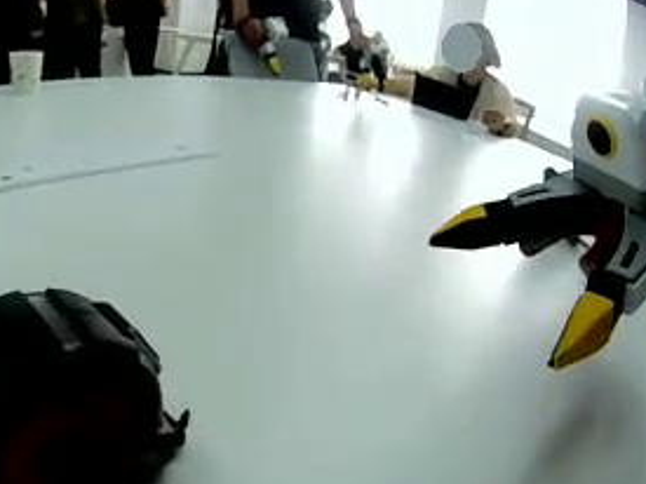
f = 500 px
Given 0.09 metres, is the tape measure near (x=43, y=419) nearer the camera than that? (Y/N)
N
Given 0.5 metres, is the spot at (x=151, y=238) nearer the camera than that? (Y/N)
Y
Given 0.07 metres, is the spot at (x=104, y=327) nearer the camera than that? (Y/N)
N
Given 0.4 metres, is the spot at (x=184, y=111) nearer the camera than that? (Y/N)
N
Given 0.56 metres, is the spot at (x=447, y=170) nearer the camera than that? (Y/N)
N
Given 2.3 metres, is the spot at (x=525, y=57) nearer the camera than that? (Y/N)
N
